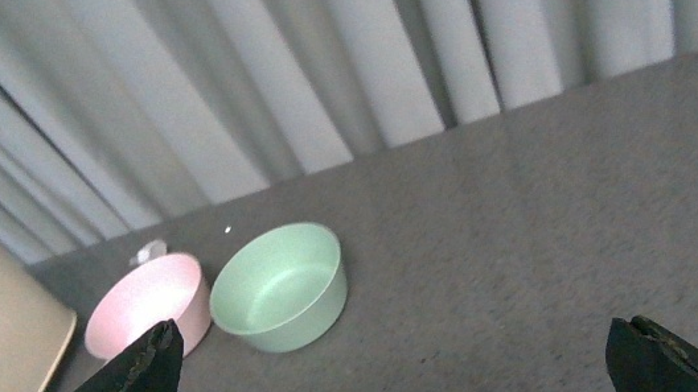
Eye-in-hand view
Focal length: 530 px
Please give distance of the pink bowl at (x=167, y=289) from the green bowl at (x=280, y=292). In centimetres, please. 12.5cm
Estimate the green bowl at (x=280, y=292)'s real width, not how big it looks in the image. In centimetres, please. 11.6cm
